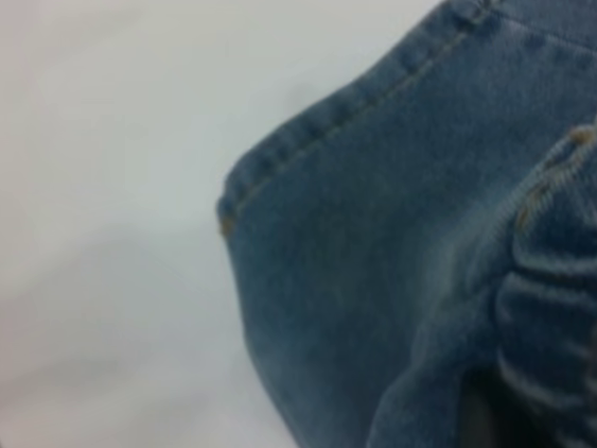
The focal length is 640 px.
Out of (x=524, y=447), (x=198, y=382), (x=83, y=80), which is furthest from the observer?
(x=83, y=80)

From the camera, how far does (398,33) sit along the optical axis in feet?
0.999

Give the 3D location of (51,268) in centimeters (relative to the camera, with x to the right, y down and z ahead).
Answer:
(-13.3, 2.4, 34.4)

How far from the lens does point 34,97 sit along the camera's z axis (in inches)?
16.14

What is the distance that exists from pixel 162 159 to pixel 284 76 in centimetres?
7.7

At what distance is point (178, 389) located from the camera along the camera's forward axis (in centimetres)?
28.0

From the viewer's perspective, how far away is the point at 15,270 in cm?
35.6

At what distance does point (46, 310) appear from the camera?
0.333 m

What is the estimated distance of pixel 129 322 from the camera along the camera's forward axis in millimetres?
307

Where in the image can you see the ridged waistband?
(560,328)

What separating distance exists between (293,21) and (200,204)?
0.106m

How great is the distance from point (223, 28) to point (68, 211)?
132mm

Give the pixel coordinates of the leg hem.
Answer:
(294, 156)

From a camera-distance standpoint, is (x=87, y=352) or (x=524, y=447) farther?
(x=87, y=352)

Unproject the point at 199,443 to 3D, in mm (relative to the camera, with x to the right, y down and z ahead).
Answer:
(-41, 91, 266)

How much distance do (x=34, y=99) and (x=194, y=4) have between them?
122mm

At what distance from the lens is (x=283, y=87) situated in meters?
0.321

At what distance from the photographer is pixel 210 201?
1.033 ft

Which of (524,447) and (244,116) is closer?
(524,447)
